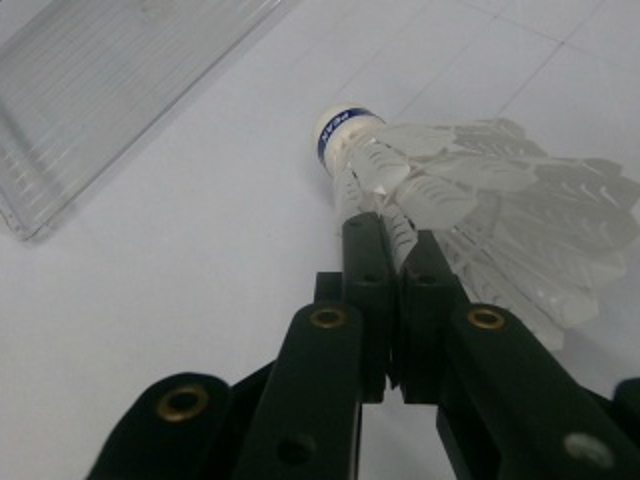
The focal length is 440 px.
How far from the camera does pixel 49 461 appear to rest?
0.161 metres

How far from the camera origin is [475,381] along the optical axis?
6.0 cm

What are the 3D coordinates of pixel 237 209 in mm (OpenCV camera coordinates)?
(-33, -12, 178)

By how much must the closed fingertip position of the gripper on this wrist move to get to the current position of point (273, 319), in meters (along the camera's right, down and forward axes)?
(-0.032, 0.021, 0.042)

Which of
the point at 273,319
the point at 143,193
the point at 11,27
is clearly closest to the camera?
the point at 273,319

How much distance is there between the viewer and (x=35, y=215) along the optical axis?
0.214 meters

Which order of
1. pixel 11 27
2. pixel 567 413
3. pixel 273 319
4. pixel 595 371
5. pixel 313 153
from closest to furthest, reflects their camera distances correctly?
pixel 567 413 → pixel 595 371 → pixel 273 319 → pixel 313 153 → pixel 11 27

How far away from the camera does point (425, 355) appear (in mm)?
78

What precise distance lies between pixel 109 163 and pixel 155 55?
0.217 feet

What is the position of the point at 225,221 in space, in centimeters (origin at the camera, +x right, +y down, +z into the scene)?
(-3.8, -0.8, 17.7)

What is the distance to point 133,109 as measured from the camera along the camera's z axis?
0.223 m

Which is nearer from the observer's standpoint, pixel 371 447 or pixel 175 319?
pixel 371 447

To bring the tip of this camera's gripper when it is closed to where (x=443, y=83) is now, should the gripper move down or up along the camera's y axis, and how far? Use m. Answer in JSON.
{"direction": "up", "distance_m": 0.069}

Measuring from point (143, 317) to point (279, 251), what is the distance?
6.0cm

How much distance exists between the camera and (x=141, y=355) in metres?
0.166

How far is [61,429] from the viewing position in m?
0.165

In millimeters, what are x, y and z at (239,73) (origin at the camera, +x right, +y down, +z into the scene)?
(-38, -80, 210)

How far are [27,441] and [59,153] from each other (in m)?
0.135

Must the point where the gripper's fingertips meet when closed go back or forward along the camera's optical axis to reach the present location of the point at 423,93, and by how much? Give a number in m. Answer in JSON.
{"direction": "forward", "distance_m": 0.059}

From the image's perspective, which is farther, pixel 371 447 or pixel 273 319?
pixel 273 319

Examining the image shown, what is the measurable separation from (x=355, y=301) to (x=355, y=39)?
0.154 metres

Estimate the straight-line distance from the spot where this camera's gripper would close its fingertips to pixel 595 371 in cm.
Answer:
6.8

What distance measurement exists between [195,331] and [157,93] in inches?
5.00

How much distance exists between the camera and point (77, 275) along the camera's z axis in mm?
192

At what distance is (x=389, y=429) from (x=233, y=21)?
20.6 cm

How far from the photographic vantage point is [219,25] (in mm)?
228

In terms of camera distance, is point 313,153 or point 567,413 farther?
point 313,153
